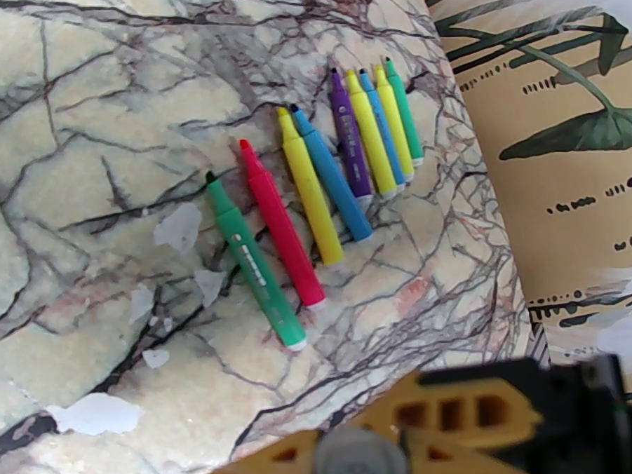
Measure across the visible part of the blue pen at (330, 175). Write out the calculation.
Actual size ≈ 11.6 cm
Edges: (292, 106), (365, 238)
Size in the image = √((365 − 292)² + (238 − 106)²) = 151 px
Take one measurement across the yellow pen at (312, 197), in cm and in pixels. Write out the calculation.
Actual size ≈ 11.9 cm
Edges: (281, 106), (335, 263)
Size in the image = √((335 − 281)² + (263 − 106)²) = 166 px
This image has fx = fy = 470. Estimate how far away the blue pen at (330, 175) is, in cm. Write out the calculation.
Distance from the camera = focal length × actual size / size in the image = 470 × 11.6 / 151 = 36.1 cm
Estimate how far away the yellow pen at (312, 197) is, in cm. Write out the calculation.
Distance from the camera = focal length × actual size / size in the image = 470 × 11.9 / 166 = 33.7 cm
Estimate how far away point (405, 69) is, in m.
0.53
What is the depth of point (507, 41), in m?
0.66
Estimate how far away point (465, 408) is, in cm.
12.5
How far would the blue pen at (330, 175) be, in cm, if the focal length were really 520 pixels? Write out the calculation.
Distance from the camera = focal length × actual size / size in the image = 520 × 11.6 / 151 = 39.9 cm
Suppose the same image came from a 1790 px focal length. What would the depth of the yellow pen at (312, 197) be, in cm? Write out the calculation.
Distance from the camera = focal length × actual size / size in the image = 1790 × 11.9 / 166 = 128.3 cm
